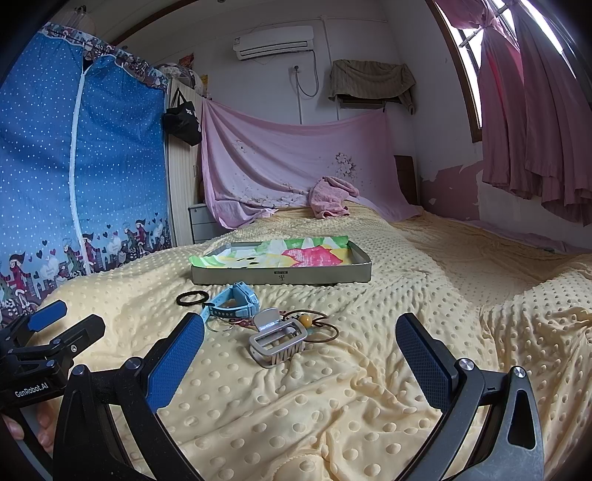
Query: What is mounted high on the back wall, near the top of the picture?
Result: A white air conditioner
Query: Check if the amber bead at (306, 320) is closer to camera than the surface at (293, 302). Yes or no?
Result: Yes
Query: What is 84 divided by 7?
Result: 12
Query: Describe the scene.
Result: A bedroom is seen from over a bed with a cream, dotted cover, where a shallow tray and a few small accessories lie. A blue patterned curtain hangs on the left, and pink fabric hangs at the back and by the window on the right. Black gripper jaws with blue pads reach in from the bottom.
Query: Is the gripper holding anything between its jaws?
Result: No, nothing is held between the gripper's jaws.
